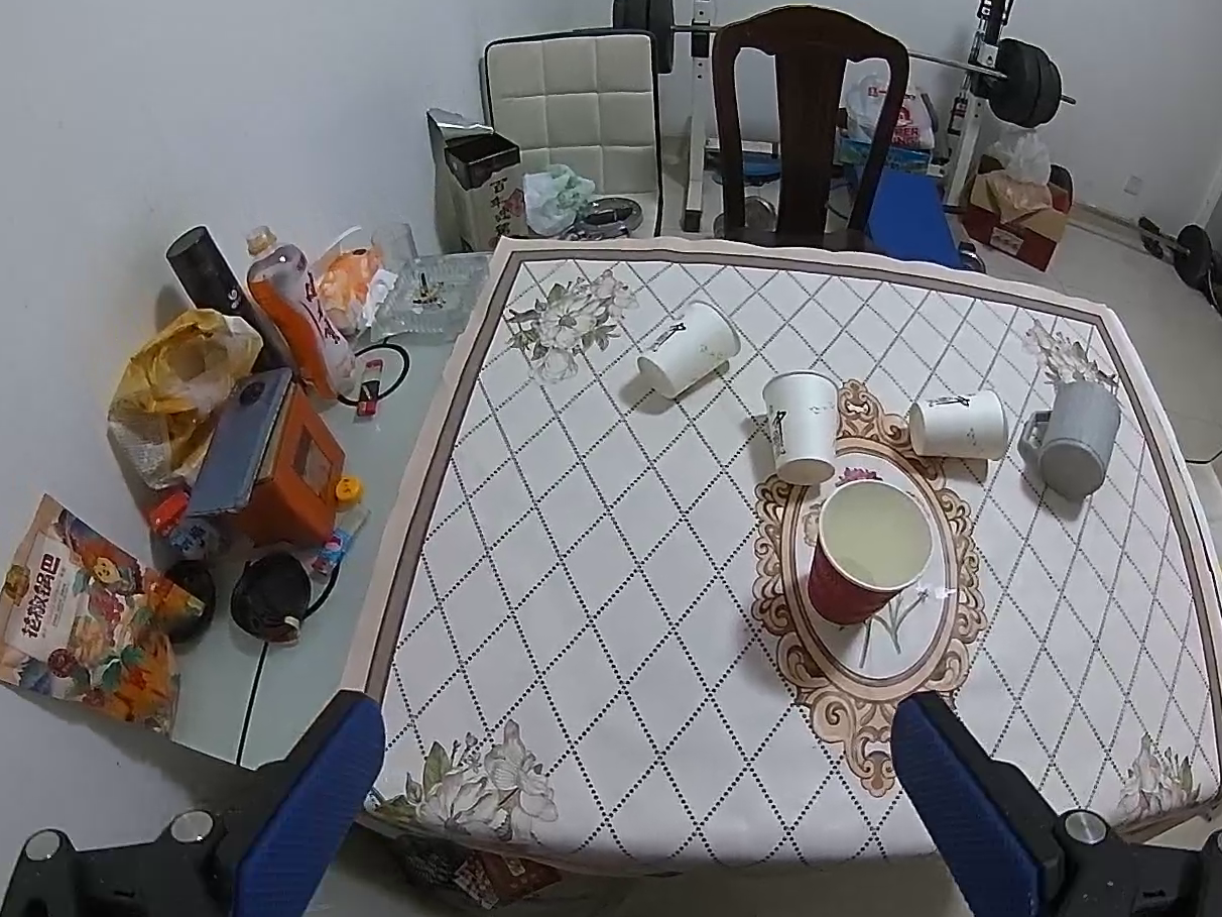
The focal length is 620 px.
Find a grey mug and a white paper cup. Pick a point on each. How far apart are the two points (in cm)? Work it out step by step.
Grey mug: at (1076, 438), depth ≈ 49.0 cm
White paper cup: at (799, 441), depth ≈ 52.7 cm
Offset across the image ≈ 28.8 cm
Depth offset = 52.7 − 49.0 = 3.7 cm
Straight-line distance = √(offset across the image² + depth offset²) = √(28.8² + 3.7²) = 29.0 cm
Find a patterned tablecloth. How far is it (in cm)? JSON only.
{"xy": [590, 557], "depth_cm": 53.9}
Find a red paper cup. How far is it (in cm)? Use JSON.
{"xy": [867, 559], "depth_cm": 40.6}
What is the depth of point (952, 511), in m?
0.540
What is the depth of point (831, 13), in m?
0.899
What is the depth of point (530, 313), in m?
0.707
